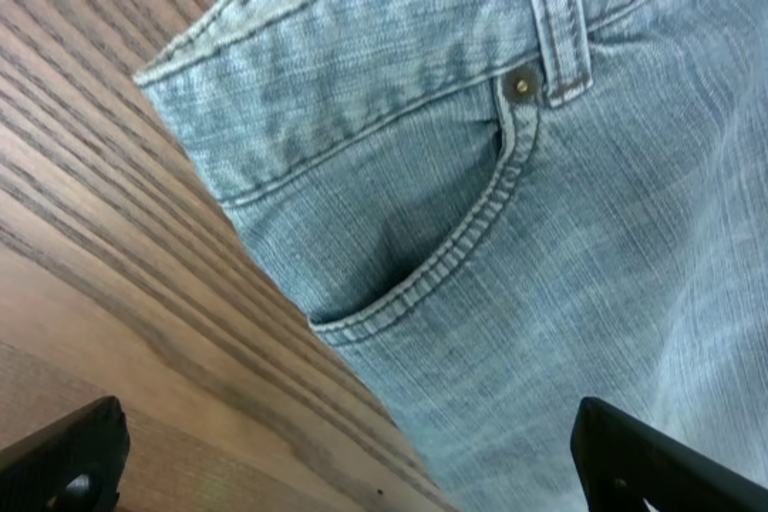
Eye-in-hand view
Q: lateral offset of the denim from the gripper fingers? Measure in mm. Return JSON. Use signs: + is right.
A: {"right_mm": 82}
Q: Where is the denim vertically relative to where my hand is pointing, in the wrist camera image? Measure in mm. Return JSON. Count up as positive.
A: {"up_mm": 28}
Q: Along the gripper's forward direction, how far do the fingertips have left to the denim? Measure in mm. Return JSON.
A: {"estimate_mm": 78}
